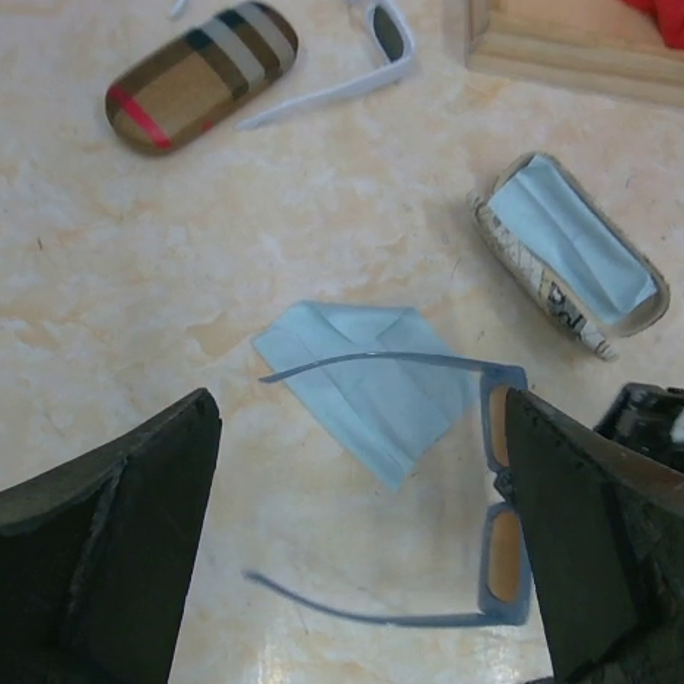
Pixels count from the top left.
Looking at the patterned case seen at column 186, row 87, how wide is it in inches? about 2.4 in
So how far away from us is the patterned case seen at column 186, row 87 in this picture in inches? about 15.9 in
